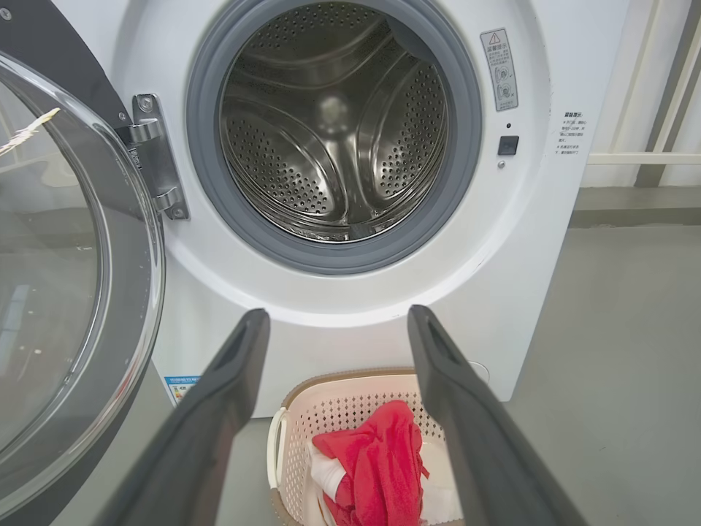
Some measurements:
At what distance from the camera does the perforated steel drum at pixel (x=334, y=124) appear? Give it in mm. Just the number. Write none for anything that's not in the picture.
Answer: 767
